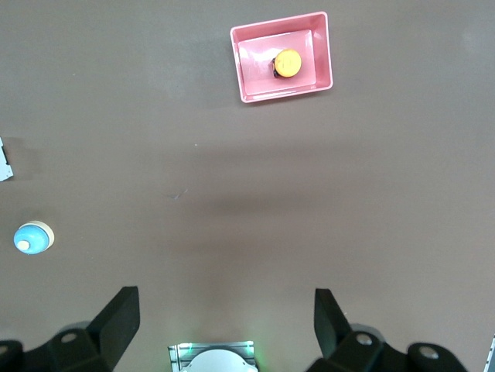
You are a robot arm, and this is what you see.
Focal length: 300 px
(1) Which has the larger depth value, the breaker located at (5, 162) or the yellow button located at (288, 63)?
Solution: the breaker
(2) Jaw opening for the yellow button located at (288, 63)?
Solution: 4 cm
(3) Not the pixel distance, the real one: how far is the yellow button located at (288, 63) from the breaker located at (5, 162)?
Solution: 53 cm
